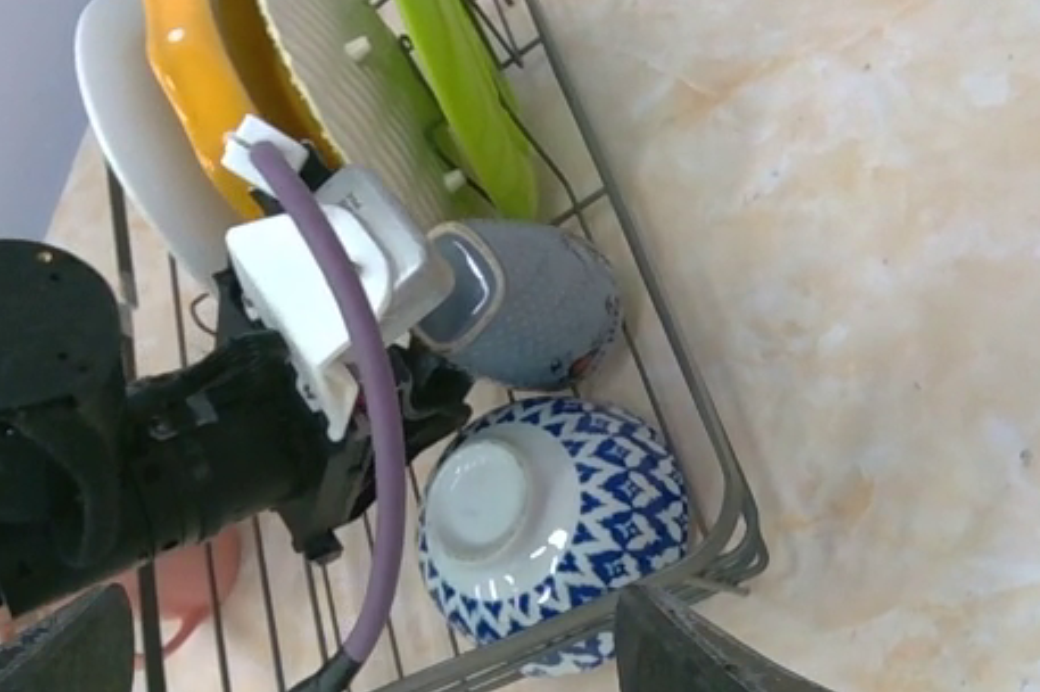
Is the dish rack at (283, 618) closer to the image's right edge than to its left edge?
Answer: no
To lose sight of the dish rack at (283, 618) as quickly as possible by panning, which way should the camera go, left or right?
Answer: right
